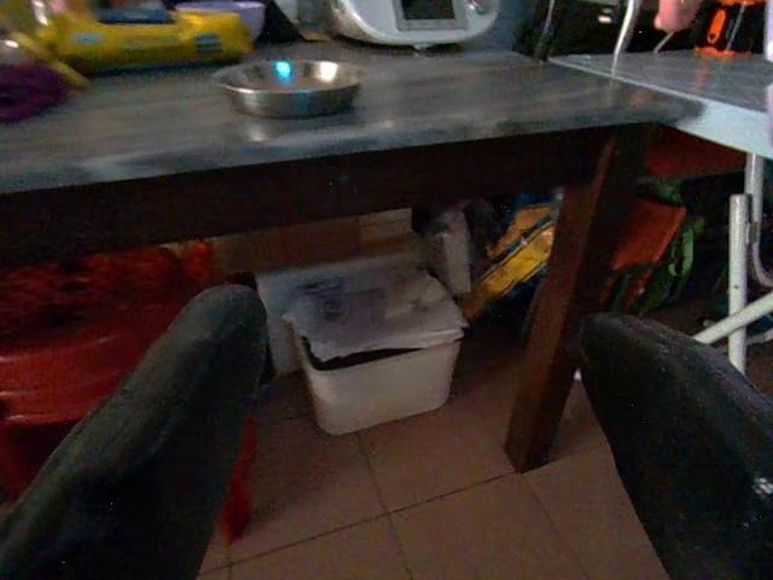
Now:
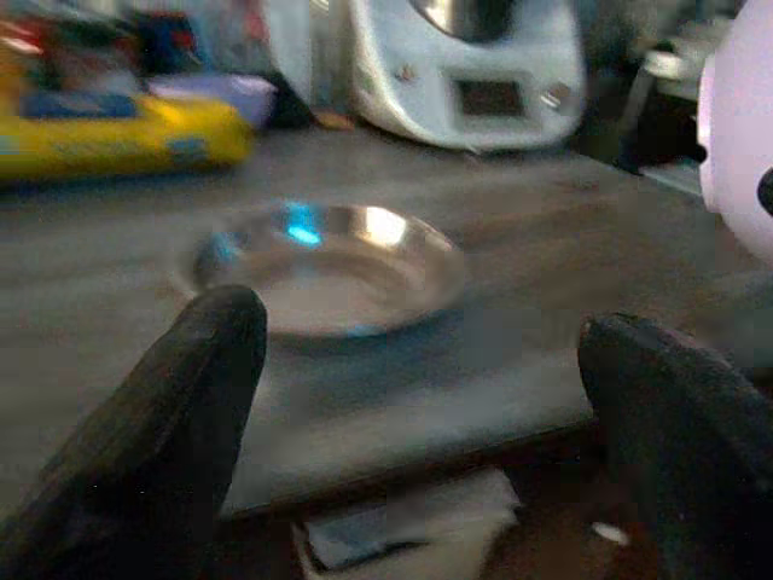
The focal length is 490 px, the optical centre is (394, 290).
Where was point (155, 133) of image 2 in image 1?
[186, 31]
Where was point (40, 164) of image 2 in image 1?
[115, 52]
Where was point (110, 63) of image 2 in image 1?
out of view
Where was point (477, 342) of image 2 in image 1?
[376, 113]
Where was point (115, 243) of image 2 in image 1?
[171, 90]
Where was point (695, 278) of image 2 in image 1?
[522, 92]
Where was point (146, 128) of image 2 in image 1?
[180, 28]
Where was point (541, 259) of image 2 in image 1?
[431, 88]
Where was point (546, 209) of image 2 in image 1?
[449, 70]
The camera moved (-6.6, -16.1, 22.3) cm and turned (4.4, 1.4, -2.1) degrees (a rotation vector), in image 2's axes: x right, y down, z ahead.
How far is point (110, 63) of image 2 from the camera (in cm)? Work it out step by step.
In image 1: out of view, so can't triangulate
Depth ≈ 55.1 cm
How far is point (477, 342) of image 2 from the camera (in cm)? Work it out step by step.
In image 1: (376, 113)
Lens distortion: small
Corrected for the turn = (376, 113) rotated by (-4.4, -1.4, 2.1) degrees = (370, 154)
Disparity in y = 154 − 342 = -188 px
Pixels from centre = 154 − 290 = -136 px
Depth = (focal length × move down − pixels from centre × move ahead) ÷ disparity = (490 × (-16.1) − (-136) × 22.3) ÷ (-188) = (-7889 − (-3032.8)) ÷ (-188) = -4856.2 ÷ (-188) = 25.8 cm
